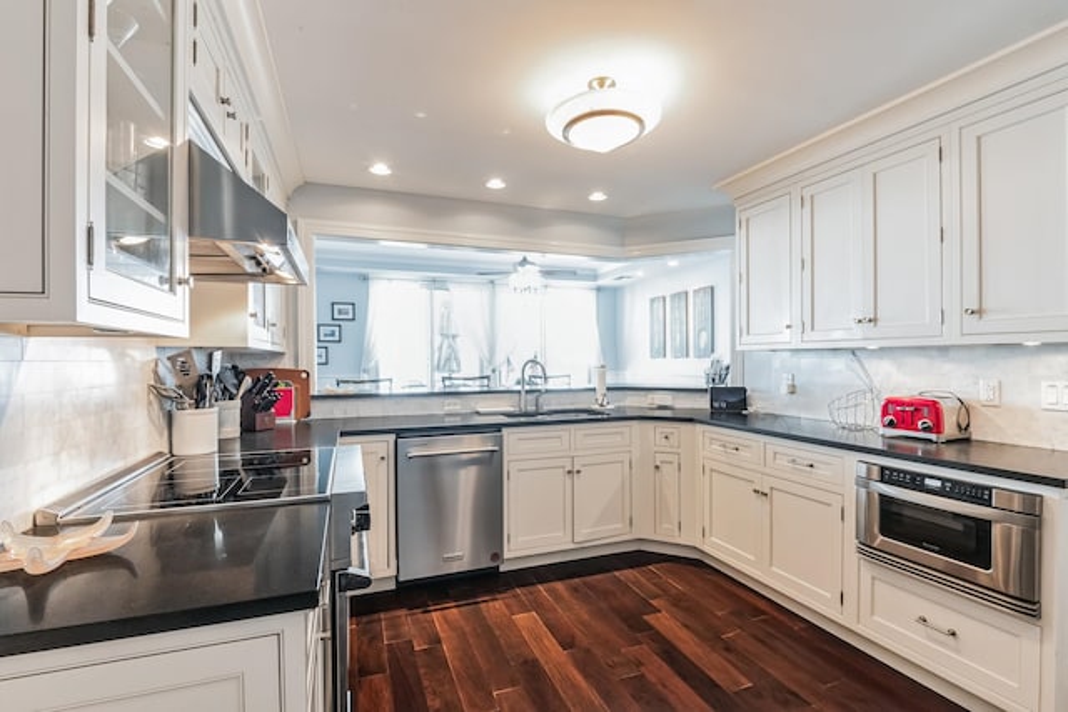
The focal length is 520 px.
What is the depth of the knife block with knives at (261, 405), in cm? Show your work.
Edges: (261, 373), (261, 431)
Physical span ≈ 30.8 cm
Span in pixels = 431 - 373 = 58 px
Depth = focal length · physical span / span in pixels = 520 · 30.8 / 58 = 276.1 cm
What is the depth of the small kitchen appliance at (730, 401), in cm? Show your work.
Edges: (708, 400), (747, 400)
Physical span ≈ 26.4 cm
Span in pixels = 747 - 708 = 39 px
Depth = focal length · physical span / span in pixels = 520 · 26.4 / 39 = 352.0 cm
